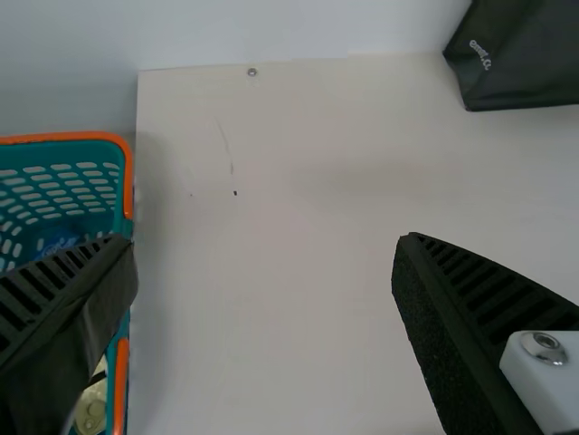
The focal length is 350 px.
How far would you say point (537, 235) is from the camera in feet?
1.482

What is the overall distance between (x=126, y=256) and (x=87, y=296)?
22mm

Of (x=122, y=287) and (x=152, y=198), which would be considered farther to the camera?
(x=152, y=198)

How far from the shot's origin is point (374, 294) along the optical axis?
409 mm

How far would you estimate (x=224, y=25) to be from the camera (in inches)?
18.83

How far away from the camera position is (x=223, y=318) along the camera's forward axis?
0.388 meters

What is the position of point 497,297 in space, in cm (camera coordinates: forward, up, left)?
(8.0, -2.0, -4.8)

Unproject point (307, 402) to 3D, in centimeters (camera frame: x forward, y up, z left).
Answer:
(35.9, -19.5, -1.8)

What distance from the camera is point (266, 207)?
445 mm

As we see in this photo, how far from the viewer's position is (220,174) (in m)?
0.461

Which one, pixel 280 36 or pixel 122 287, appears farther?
pixel 280 36

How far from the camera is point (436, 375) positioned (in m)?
0.083

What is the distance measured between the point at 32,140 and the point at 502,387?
0.509 metres

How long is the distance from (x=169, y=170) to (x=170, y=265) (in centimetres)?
12.8

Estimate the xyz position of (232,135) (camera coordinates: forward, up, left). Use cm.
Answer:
(48.7, 10.5, 7.9)

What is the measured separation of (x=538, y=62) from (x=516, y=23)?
0.258 feet

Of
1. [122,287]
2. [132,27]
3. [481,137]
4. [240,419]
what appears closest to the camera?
[122,287]

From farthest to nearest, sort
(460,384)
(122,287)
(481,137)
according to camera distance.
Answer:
(481,137) > (122,287) > (460,384)

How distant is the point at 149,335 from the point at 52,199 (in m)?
0.283

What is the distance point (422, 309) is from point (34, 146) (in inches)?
19.10

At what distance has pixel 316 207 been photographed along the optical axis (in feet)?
1.475

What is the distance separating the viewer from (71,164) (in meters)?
0.458
